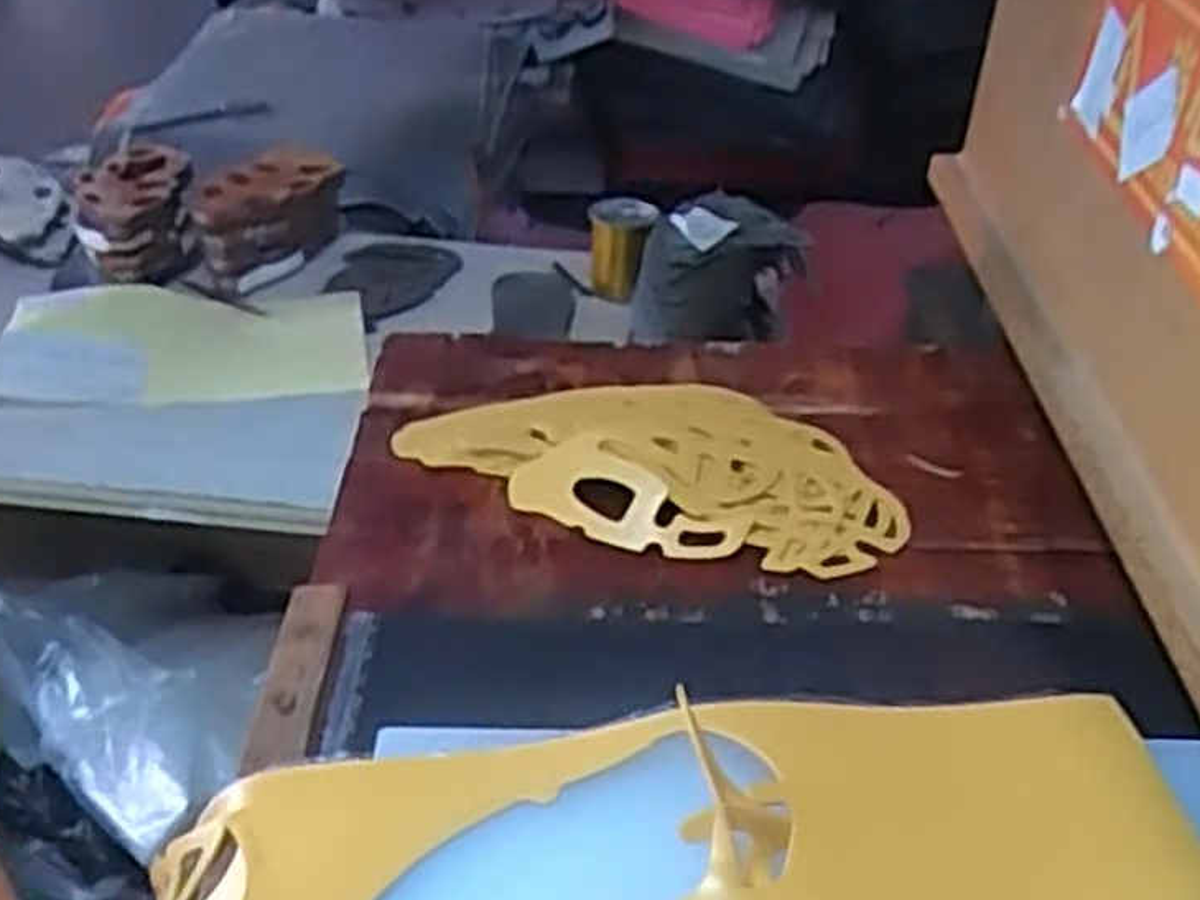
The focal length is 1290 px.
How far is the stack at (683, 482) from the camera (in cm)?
88.8
